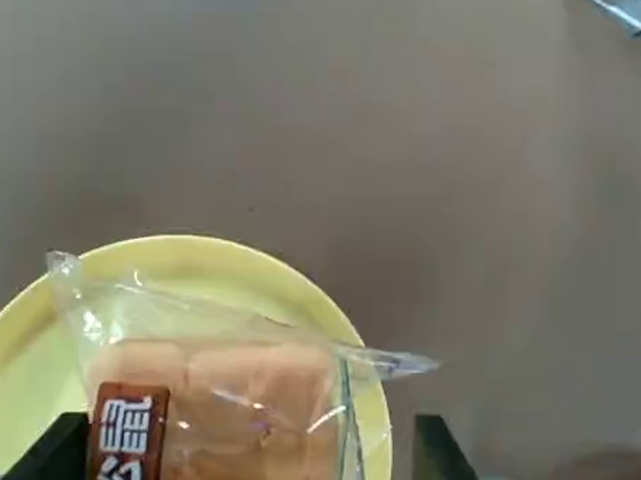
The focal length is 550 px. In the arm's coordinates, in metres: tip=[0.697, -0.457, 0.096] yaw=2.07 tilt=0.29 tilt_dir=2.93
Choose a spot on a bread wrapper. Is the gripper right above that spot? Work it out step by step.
Bread wrapper: pixel (220, 366)
Where the gripper would land: (255, 422)
Error right in the picture: about -0.011 m
Error up in the picture: about 0.017 m
Picture right, in the arm's axes = (cos(yaw), sin(yaw)) = (cos(2.07), sin(2.07)) = (-0.479, 0.878)
Picture up, in the arm's axes = (-sin(yaw), cos(yaw)) = (-0.878, -0.479)
Move = error right * picture right + error up * picture up = -0.011 * (-0.479, 0.878) + 0.017 * (-0.878, -0.479) = (-0.010, -0.018) m
Target = tip + move = (0.697, -0.457) + (-0.010, -0.018) = (0.687, -0.475) m
Distance to move = sqrt((-0.010)^2 + (-0.018)^2) = 0.021 m
Lined up (within 0.02 m)? 0.021 >= 0.02, so no
